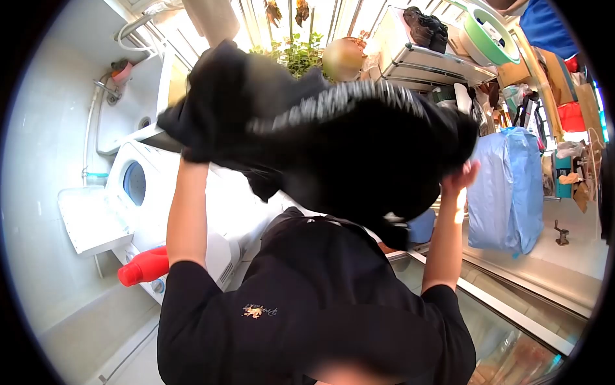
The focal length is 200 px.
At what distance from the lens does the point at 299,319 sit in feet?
0.66

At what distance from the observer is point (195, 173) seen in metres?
0.32

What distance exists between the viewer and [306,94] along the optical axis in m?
0.25

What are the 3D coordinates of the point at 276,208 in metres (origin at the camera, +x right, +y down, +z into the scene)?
(-0.236, 0.121, 1.532)

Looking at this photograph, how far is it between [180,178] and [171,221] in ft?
0.29

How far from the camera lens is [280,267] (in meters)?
0.31

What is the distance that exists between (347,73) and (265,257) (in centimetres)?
119.8

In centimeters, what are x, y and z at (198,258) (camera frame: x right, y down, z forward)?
(-22.1, 13.3, 34.5)

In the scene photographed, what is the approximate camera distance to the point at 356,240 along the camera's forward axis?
1.365 ft

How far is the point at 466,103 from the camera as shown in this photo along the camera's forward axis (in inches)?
30.84

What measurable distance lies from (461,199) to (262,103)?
44.9cm

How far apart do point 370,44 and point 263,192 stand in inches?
40.53

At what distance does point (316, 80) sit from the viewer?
255mm

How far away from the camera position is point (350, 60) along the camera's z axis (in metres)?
1.03

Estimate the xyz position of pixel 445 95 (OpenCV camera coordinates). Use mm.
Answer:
(844, -592, 900)

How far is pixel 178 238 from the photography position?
1.071 feet
